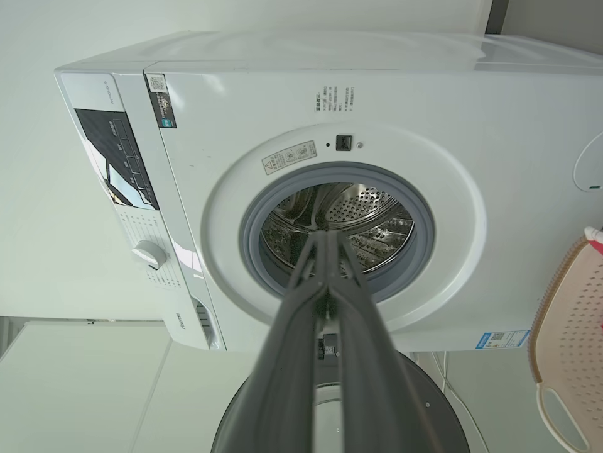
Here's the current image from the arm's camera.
Distance of the spot at (34,287) from the lens?
Close to 162.5 cm.

What's the camera depth reading for the spot at (251,301)?
The camera is 65.5 cm from the spot at (251,301).

Which sits closer to the camera, the spot at (31,333) or the spot at (270,131), in this frame?
The spot at (270,131), I think.

Which of these two is further from the camera: the spot at (230,75), the spot at (63,348)?
The more distant is the spot at (63,348).

